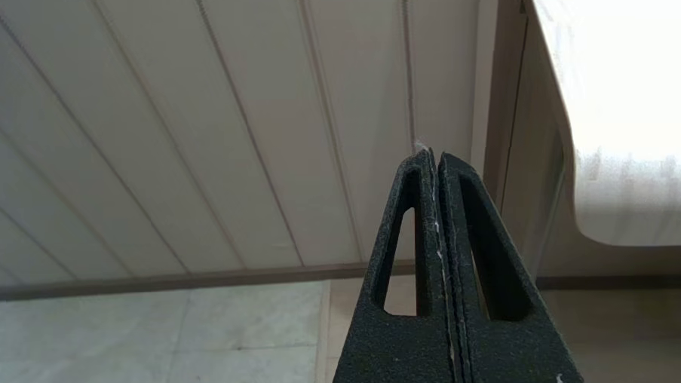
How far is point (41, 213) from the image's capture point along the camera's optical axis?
113.4 centimetres

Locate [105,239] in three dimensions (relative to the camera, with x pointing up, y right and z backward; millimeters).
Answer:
(-113, -550, -1216)

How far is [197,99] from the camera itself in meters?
0.838

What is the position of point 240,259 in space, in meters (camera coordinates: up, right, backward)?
(-0.173, -0.248, -1.276)

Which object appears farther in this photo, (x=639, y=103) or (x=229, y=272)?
(x=229, y=272)

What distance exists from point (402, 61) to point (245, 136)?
12.83 inches

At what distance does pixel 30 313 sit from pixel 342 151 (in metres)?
1.085

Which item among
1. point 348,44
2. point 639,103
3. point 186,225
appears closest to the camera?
point 639,103

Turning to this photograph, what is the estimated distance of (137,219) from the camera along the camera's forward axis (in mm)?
1145

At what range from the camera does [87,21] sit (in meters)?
0.730

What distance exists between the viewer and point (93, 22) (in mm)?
729

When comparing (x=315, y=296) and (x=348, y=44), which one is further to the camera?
(x=315, y=296)

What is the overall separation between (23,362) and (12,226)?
41.7cm

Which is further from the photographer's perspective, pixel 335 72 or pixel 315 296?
pixel 315 296

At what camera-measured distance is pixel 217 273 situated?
1.338 metres

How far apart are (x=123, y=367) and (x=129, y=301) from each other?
0.594ft

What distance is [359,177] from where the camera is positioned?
3.216ft

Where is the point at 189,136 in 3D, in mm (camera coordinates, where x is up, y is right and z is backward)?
(99, -268, -911)

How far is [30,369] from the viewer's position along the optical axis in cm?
134.3

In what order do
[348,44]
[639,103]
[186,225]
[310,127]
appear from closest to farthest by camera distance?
[639,103]
[348,44]
[310,127]
[186,225]

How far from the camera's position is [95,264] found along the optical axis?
1.314 meters

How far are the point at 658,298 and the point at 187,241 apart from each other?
3.716 feet

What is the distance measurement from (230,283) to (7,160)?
0.576 m
